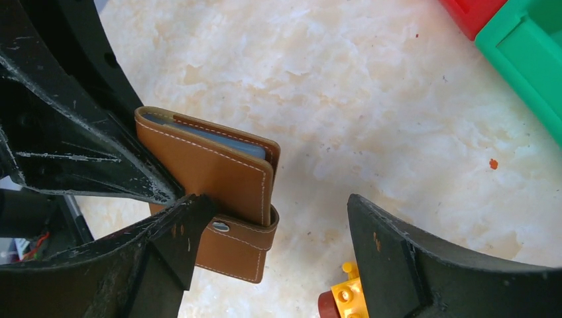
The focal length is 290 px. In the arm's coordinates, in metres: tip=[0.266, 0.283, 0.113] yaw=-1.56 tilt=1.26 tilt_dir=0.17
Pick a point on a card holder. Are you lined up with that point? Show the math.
Card holder: at (221, 160)
Spot straight below the gripper: (273, 200)
Gap right in the image ≈ -0.012 m
Gap up in the image ≈ 0.014 m
Image right, in the arm's axes = (cos(yaw), sin(yaw)) = (cos(-1.56), sin(-1.56)) = (0.011, -1.000)
Image up, in the arm's axes = (-sin(yaw), cos(yaw)) = (1.000, 0.011)
Move = gap right · image right + gap up · image up = -0.012 · (0.011, -1.000) + 0.014 · (1.000, 0.011) = (0.014, 0.012) m
Goal = tip + move = (0.266, 0.283) + (0.014, 0.012) = (0.280, 0.295) m
Distance to move = √(0.014² + 0.012²) = 0.018 m
Lined up (within 0.02 m)? 0.018 < 0.02, so yes
